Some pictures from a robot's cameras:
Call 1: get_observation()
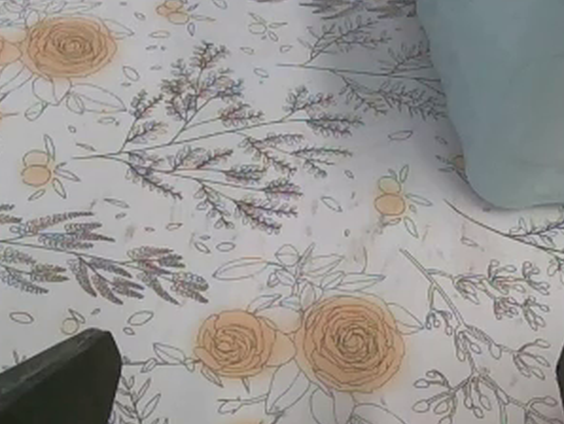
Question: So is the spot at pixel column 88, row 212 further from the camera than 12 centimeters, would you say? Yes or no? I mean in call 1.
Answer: yes

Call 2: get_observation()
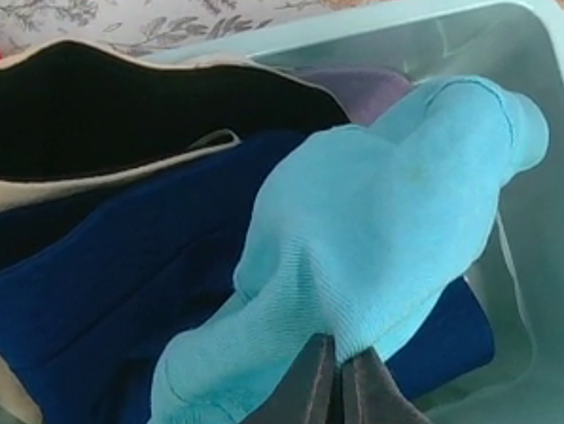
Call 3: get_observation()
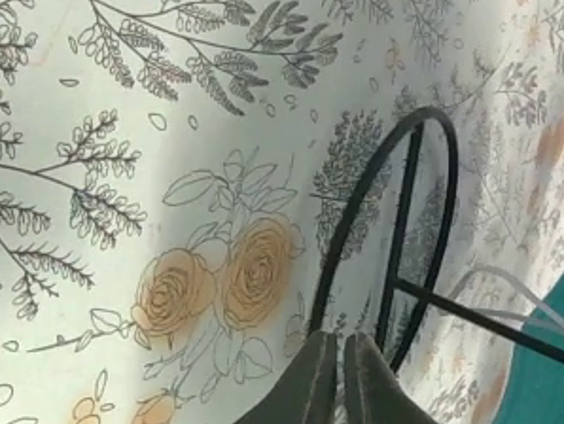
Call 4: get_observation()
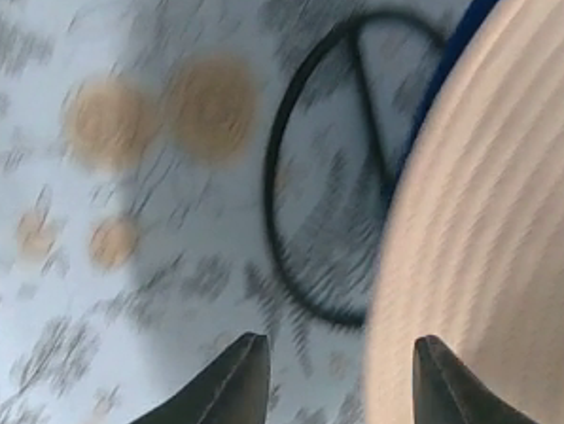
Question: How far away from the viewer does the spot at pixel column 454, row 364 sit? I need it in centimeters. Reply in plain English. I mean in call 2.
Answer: The depth is 37.3 centimeters.

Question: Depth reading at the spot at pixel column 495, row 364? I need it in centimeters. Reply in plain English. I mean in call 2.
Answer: I'd estimate 41.1 centimeters.

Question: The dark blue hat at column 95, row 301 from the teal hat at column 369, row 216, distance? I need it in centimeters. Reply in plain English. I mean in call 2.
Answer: I'd say 15.5 centimeters.

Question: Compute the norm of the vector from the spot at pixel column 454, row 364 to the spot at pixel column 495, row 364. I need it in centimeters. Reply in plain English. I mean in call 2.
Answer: It comes to 5.0 centimeters.

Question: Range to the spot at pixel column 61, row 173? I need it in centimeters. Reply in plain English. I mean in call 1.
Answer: It's about 29.6 centimeters away.

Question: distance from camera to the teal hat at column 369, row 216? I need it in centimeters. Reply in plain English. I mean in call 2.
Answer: About 15.0 centimeters from the camera.

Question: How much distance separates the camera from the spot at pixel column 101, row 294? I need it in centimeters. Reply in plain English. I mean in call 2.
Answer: Maybe 27.6 centimeters.

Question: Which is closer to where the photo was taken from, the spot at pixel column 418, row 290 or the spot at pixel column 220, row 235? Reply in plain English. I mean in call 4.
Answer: The spot at pixel column 418, row 290 is nearer the lens.

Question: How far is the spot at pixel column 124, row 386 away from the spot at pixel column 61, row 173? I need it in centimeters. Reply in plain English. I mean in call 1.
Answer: 9.4 centimeters

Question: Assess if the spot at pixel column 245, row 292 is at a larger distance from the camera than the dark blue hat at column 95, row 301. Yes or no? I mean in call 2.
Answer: no

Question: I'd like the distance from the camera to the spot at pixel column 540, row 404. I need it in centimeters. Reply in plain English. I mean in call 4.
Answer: The camera is 19.6 centimeters from the spot at pixel column 540, row 404.

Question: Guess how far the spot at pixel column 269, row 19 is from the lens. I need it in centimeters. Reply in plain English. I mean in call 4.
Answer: 27.5 centimeters.

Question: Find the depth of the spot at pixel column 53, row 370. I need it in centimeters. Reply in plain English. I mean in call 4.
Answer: It's 24.1 centimeters away.

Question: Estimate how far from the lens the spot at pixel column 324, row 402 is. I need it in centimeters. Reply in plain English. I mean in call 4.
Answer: Looks like 33.8 centimeters.

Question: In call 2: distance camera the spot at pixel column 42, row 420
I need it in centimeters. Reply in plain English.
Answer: Its depth is about 31.4 centimeters.

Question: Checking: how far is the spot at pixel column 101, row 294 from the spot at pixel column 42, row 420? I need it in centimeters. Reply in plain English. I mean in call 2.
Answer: Just about 7.7 centimeters.

